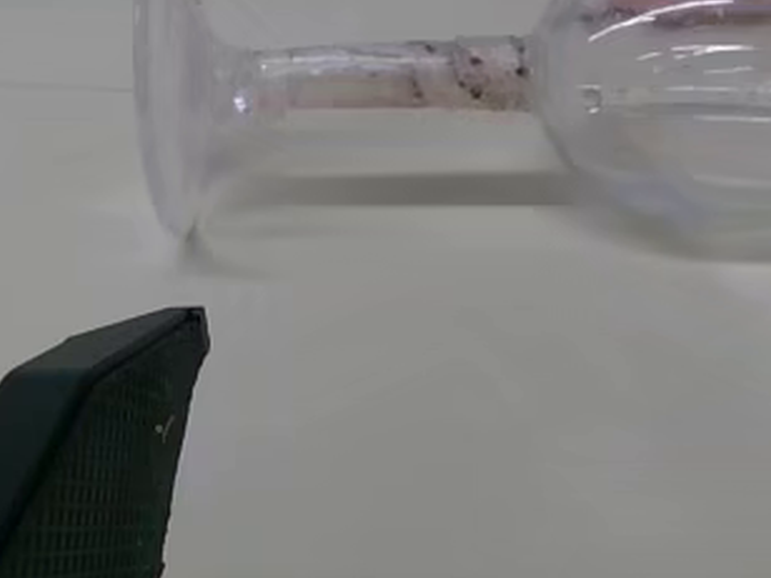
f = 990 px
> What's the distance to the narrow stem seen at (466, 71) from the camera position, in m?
~0.226 m
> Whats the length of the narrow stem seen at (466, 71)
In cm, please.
~6.0 cm
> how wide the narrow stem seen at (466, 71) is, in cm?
~1.5 cm
